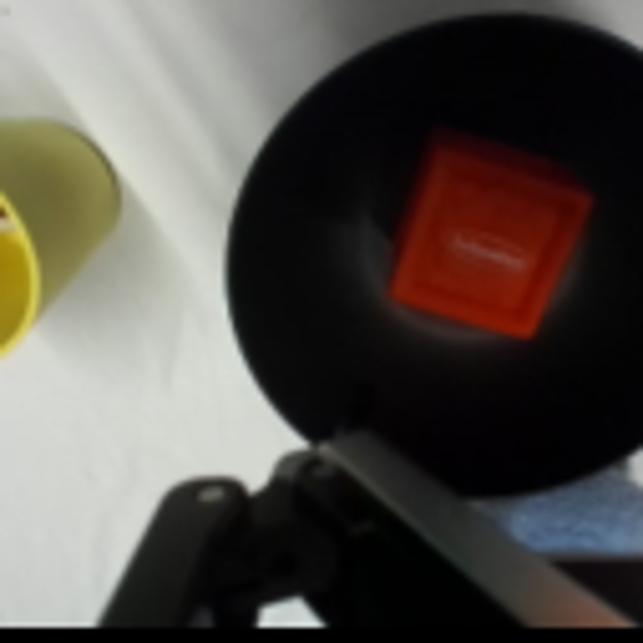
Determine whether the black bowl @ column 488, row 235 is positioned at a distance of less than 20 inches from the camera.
Yes.
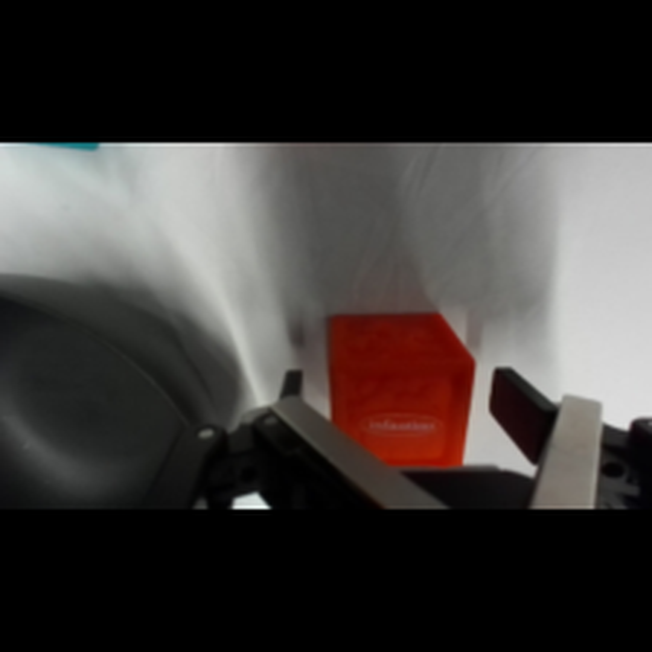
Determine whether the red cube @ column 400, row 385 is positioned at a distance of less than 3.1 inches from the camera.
No.
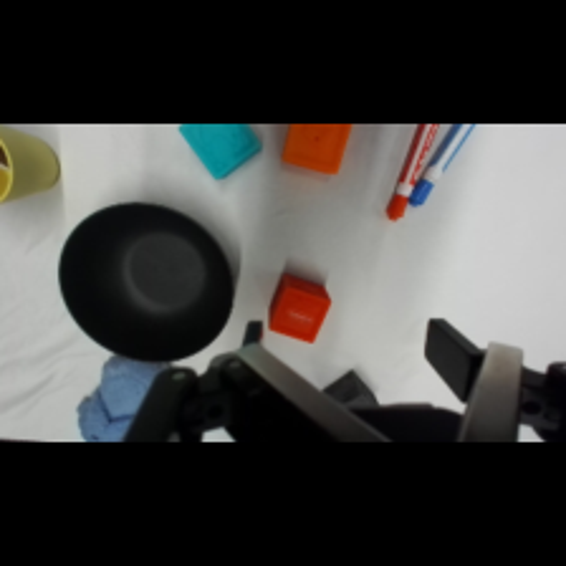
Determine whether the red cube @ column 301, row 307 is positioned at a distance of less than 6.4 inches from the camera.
No.
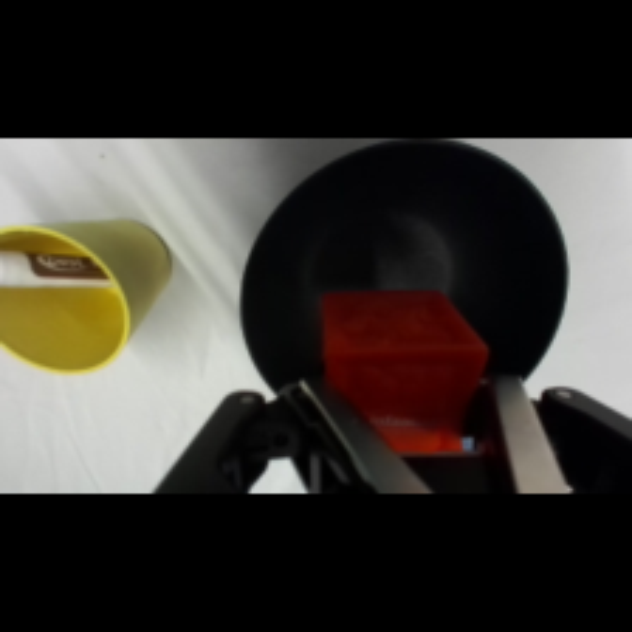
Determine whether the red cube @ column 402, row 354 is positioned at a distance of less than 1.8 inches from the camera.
No.
